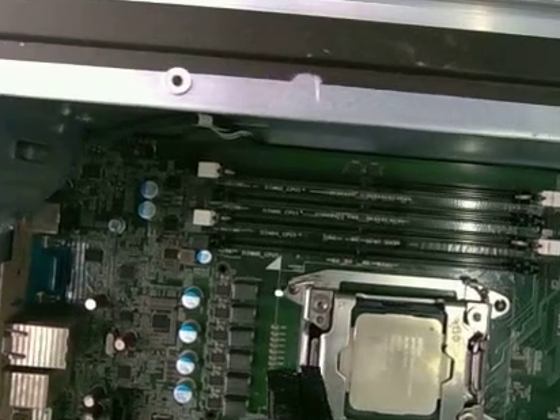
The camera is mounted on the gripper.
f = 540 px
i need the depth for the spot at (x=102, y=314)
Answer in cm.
24.3 cm
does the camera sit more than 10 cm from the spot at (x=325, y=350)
yes
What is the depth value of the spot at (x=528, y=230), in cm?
24.2 cm
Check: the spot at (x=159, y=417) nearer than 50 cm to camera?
yes
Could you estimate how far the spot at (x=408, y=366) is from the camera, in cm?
24.0 cm
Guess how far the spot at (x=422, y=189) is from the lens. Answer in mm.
245 mm
